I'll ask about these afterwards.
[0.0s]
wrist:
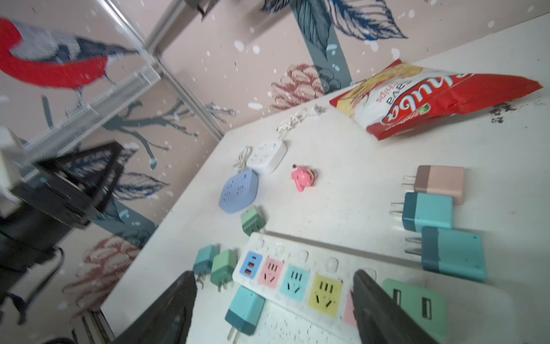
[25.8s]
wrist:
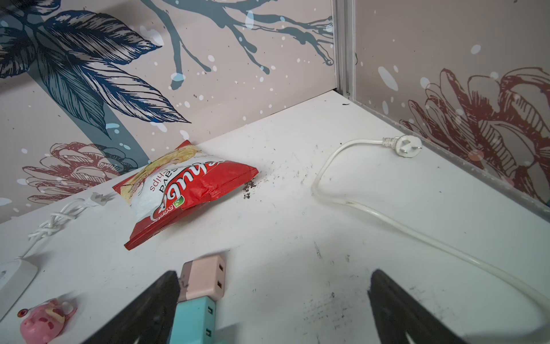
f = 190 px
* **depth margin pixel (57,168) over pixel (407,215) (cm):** 24.3
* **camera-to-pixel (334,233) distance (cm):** 24.0
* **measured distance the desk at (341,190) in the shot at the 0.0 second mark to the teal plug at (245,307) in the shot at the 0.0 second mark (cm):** 22.4
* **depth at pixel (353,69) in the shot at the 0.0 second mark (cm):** 54.6
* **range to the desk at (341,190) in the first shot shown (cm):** 33.6
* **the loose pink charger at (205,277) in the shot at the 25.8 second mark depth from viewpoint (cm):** 21.4
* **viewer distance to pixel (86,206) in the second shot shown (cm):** 42.3
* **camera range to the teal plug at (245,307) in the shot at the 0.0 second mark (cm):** 26.6
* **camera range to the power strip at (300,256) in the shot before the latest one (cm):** 26.5
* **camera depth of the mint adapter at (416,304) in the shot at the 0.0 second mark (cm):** 14.1
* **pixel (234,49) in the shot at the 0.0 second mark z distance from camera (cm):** 64.1
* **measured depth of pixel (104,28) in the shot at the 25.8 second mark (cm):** 37.4
